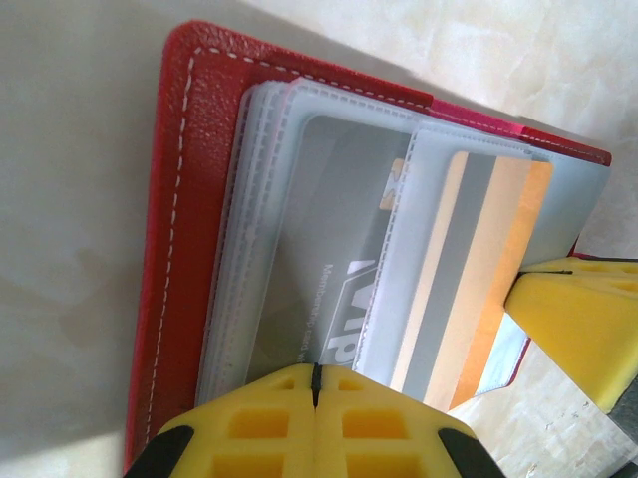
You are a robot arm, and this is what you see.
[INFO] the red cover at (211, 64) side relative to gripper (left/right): left
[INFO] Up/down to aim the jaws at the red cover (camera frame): up
